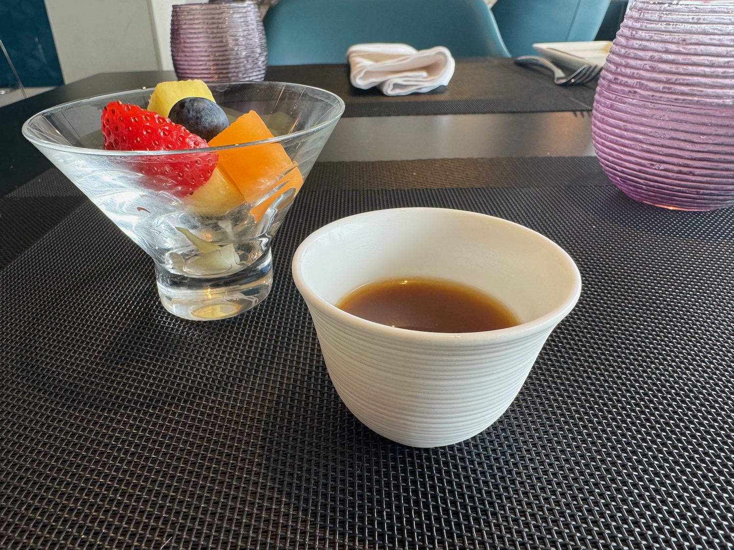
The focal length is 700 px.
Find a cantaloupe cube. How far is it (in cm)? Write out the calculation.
Location: (251, 157)
Opposite edges: (234, 121), (267, 191)
Span in the image = √((267 - 234)² + (191 - 121)²) = 77 px
True span ≈ 2.6 cm
Distance from the camera = focal length · true span / span in the image = 700 · 2.6 / 77 = 23.6 cm
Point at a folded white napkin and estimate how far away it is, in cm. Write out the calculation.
Location: (399, 67)
Opposite edges: (349, 64), (453, 70)
Span in the image = √((453 - 349)² + (70 - 64)²) = 104 px
True span ≈ 8.3 cm
Distance from the camera = focal length · true span / span in the image = 700 · 8.3 / 104 = 55.9 cm
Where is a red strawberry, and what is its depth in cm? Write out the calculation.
Location: (158, 139)
Opposite edges: (102, 110), (208, 179)
Span in the image = √((208 - 102)² + (179 - 110)²) = 126 px
True span ≈ 4.1 cm
Distance from the camera = focal length · true span / span in the image = 700 · 4.1 / 126 = 22.8 cm
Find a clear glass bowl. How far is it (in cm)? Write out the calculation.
Location: (199, 223)
Opposite edges: (23, 133), (293, 196)
Span in the image = √((293 - 23)² + (196 - 133)²) = 277 px
True span ≈ 10.0 cm
Distance from the camera = focal length · true span / span in the image = 700 · 10.0 / 277 = 25.3 cm
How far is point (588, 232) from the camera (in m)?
0.31
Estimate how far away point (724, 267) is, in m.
0.28
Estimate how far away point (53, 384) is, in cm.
22.0
